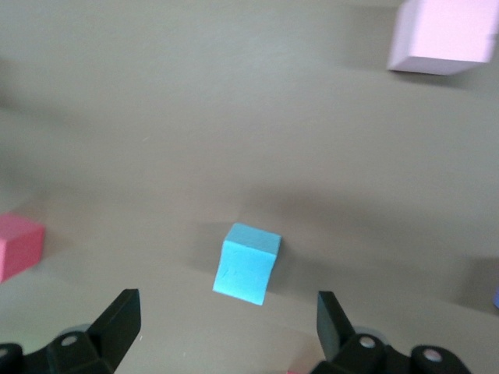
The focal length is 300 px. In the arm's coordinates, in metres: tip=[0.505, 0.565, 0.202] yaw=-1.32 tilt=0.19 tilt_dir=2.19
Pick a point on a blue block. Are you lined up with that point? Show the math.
Blue block: at (250, 248)
Going straight down, the gripper lands at: (270, 205)
Offset right in the image ≈ -0.016 m
Offset up in the image ≈ -0.033 m
Image right, in the arm's axes = (cos(yaw), sin(yaw)) = (cos(-1.32), sin(-1.32)) = (0.248, -0.969)
Image up, in the arm's axes = (-sin(yaw), cos(yaw)) = (0.969, 0.248)
Move = offset right × image right + offset up × image up = -0.016 × (0.248, -0.969) + (-0.033) × (0.969, 0.248) = (-0.036, 0.007) m
Target = tip + move = (0.505, 0.565) + (-0.036, 0.007) = (0.469, 0.572) m
Distance to move = √((-0.036)² + 0.007²) = 0.037 m
Lined up (within 0.02 m)? 0.037 ≥ 0.02, so no
